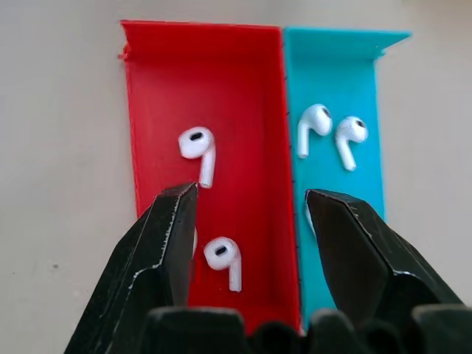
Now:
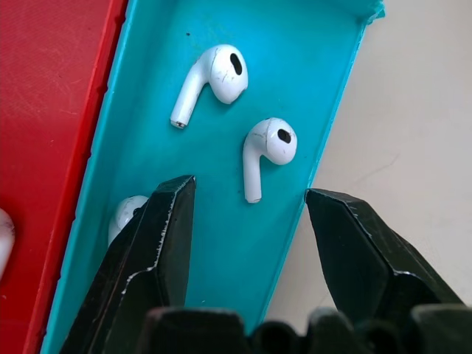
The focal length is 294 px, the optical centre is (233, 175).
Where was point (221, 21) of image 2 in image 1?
[307, 93]
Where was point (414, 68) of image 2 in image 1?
[417, 75]
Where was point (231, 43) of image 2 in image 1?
[317, 102]
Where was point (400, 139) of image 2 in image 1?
[427, 117]
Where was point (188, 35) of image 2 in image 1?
[295, 107]
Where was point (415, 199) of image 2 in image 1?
[452, 148]
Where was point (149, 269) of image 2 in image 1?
on the gripper
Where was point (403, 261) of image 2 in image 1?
on the gripper
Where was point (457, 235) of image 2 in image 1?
out of view
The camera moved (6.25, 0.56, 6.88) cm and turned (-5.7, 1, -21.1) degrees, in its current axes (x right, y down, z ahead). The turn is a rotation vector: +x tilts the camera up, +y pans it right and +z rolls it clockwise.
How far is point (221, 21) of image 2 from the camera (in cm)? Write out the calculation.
Same point in image 1: (307, 93)
Lens distortion: small
Corrected for the turn = (307, 93) rotated by (5.7, -1, 21.1) degrees = (334, 94)
Disparity in x = 334 - 221 = 113 px
Pixels from centre = 334 - 233 = 101 px
Depth = (focal length × move right - pixels from centre × move ahead) / disparity = (294 × 6.25 - 101 × 6.88) / 113 = (1837.5 - 694.88) / 113 = 1142.62 / 113 = 10.1 cm
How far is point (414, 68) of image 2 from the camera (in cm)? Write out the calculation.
Same point in image 1: (417, 75)
Lens distortion: small
Corrected for the turn = (417, 75) rotated by (5.7, -1, 21.1) degrees = (444, 118)
Disparity in y = 118 - 68 = 50 px
Pixels from centre = 118 - 175 = -57 px
Depth = (focal length × move down - pixels from centre × move ahead) / disparity = (294 × 0.56 - (-57) × 6.88) / 50 = (164.64 - (-392.16)) / 50 = 556.8 / 50 = 11.1 cm
